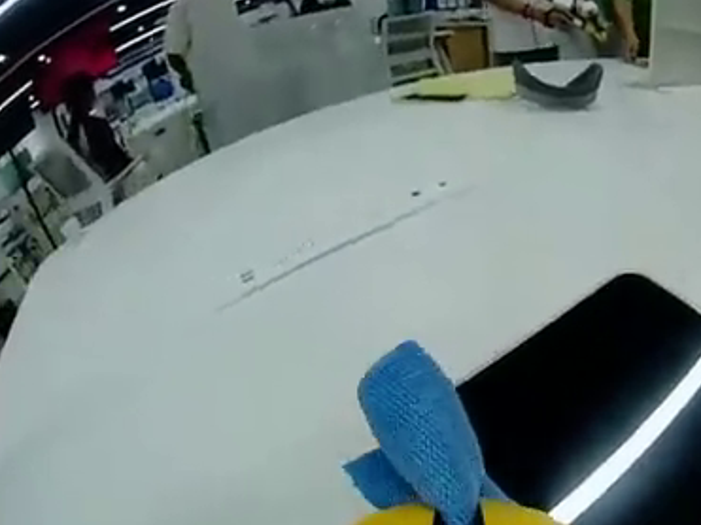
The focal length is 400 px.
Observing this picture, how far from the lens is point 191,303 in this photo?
379 mm

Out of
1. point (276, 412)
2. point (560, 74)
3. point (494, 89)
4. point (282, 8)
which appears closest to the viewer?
point (276, 412)

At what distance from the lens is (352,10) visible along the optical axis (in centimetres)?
90.3

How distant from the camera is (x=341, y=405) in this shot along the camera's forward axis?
235 mm

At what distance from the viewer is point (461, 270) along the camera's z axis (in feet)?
1.007

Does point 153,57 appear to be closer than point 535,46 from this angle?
No

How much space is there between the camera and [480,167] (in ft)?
1.491

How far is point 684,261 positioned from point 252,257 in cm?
41.1

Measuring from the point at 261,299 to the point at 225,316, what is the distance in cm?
3.7

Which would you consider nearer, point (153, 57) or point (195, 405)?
point (195, 405)

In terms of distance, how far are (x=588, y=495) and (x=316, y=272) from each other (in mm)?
276

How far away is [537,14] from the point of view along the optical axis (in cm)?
106.6

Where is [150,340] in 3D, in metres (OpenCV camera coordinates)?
(-0.199, 0.066, 0.351)

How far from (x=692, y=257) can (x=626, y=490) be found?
23.0 cm

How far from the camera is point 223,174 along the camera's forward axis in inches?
27.20

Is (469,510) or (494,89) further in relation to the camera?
(494,89)

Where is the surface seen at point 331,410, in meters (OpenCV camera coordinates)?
(-0.014, 0.089, 0.234)

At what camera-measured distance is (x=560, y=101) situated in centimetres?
60.0

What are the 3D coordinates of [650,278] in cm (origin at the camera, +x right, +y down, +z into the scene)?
(22.7, 0.5, 24.4)

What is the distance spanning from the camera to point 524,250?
309 millimetres

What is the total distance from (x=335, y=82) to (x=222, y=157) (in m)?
0.342

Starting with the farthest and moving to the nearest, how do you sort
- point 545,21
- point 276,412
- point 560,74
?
point 545,21, point 560,74, point 276,412

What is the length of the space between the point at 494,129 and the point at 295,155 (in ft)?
1.040
